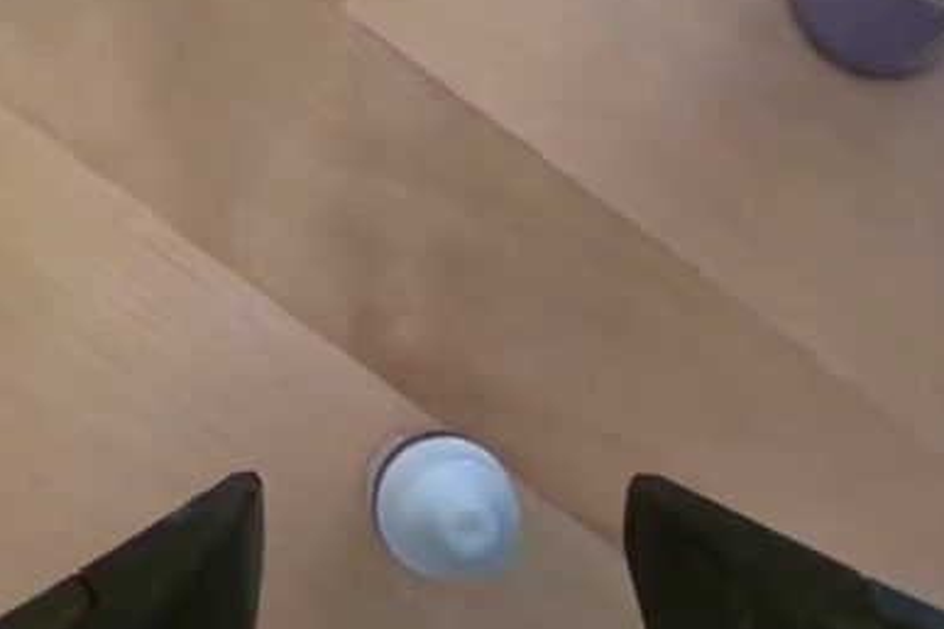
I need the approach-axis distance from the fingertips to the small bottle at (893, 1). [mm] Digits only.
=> 36
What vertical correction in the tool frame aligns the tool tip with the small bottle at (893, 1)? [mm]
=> 69 up
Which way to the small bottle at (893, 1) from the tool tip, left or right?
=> right
